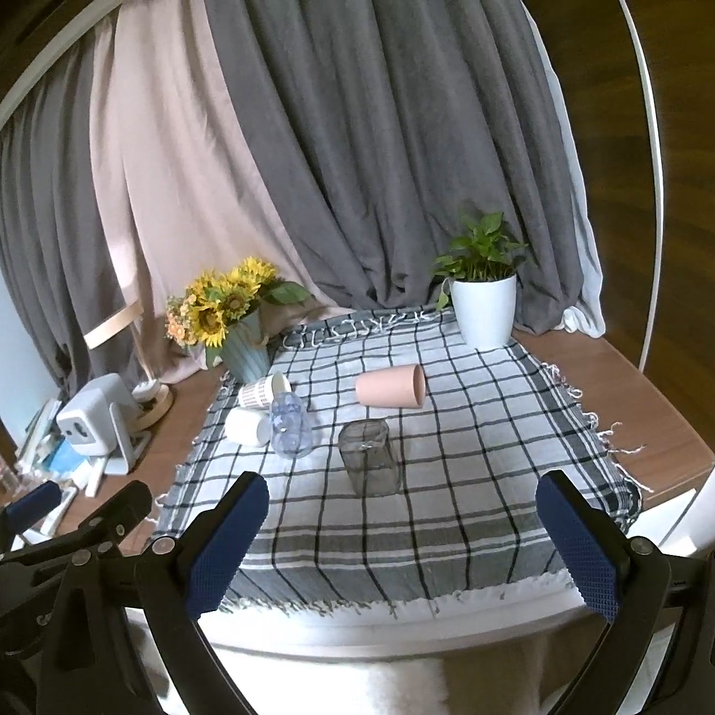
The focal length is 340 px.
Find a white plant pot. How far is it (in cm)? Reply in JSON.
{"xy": [483, 306], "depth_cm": 64.3}
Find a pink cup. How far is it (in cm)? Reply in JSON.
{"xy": [397, 385], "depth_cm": 55.2}
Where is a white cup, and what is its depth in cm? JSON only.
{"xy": [257, 395], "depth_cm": 61.8}
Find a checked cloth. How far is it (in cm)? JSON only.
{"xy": [499, 421], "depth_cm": 51.9}
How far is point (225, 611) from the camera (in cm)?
46.5
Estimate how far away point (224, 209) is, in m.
0.656
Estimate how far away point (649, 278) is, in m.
0.468
